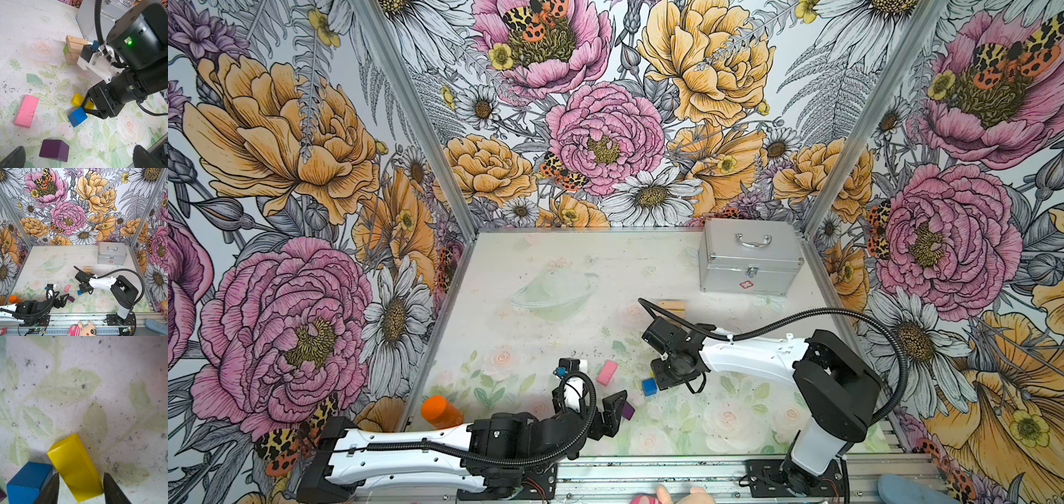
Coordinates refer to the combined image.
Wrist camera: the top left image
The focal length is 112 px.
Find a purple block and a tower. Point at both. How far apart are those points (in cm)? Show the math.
Purple block: pixel (53, 151), depth ≈ 20.6 cm
Tower: pixel (74, 48), depth ≈ 32.9 cm
Gap in the image plane ≈ 22.1 cm
Depth gap = 32.9 - 20.6 = 12.3 cm
Straight-line distance = sqrt(gap in the image plane^2 + depth gap^2) = sqrt(22.1^2 + 12.3^2) = 25.3 cm
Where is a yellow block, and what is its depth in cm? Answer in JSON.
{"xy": [77, 100], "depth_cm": 30.0}
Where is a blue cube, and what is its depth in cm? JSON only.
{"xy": [77, 116], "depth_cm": 25.7}
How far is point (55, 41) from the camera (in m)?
0.395
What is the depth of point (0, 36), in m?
0.300
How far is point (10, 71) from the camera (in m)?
0.267
